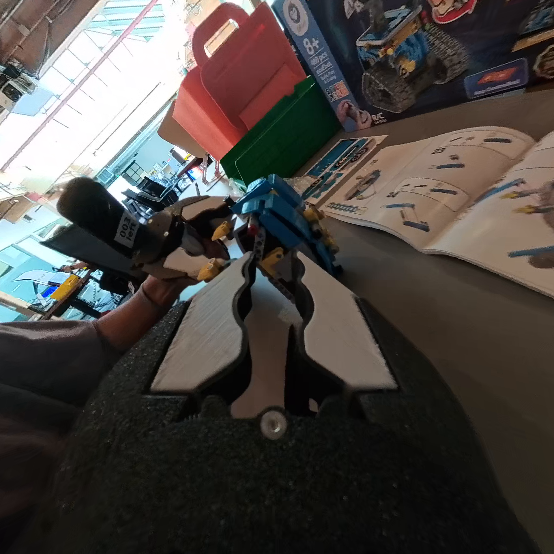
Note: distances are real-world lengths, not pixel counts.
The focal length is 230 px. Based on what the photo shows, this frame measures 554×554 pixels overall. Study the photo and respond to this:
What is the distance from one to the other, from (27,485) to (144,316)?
22.0 cm

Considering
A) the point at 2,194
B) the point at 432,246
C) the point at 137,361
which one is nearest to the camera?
the point at 137,361

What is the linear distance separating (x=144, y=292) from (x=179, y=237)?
166 mm

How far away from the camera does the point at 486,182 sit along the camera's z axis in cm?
19.5

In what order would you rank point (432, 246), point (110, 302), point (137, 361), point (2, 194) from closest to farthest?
point (137, 361), point (432, 246), point (110, 302), point (2, 194)

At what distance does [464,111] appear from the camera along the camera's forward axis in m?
0.280

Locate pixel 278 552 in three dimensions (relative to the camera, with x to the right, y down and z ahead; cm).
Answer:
(0.0, 4.3, 3.6)

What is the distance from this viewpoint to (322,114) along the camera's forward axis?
46.6 centimetres

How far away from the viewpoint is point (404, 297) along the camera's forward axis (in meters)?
0.184

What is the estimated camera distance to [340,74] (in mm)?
364

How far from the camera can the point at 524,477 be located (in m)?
0.101

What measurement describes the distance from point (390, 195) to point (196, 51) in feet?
1.971

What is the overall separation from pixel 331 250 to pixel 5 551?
413 millimetres

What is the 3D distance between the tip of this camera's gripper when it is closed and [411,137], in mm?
303

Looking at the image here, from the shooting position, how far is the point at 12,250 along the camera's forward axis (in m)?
4.767

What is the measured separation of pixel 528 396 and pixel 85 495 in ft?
0.575

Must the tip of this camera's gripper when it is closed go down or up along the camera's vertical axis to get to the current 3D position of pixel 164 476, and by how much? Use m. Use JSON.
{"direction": "down", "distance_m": 0.053}

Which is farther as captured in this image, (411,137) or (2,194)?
(2,194)

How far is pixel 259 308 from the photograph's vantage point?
293 mm

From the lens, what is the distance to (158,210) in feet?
9.881

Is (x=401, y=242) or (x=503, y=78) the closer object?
(x=401, y=242)

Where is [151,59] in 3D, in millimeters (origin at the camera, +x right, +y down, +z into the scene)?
(-2536, -4414, 4712)

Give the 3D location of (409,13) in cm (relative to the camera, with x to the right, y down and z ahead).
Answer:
(14.2, -28.3, 24.9)

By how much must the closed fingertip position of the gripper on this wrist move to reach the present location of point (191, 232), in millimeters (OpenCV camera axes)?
(-104, -40, 134)

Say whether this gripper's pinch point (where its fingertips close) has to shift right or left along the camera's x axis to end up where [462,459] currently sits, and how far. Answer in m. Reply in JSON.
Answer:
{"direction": "right", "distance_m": 0.040}

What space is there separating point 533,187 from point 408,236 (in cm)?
8.0

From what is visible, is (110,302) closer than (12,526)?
No
